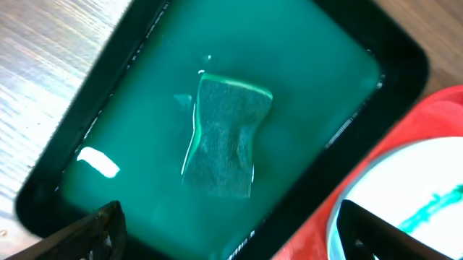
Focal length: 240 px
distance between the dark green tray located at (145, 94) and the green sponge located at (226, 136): 0.074 m
